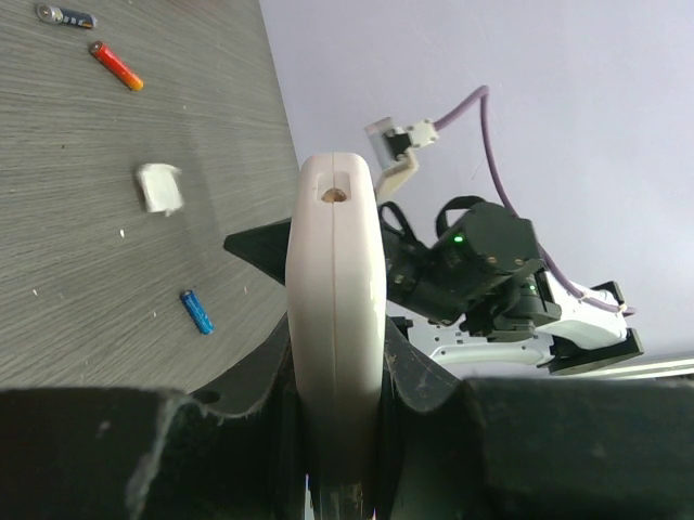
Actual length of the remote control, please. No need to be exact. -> 7 cm
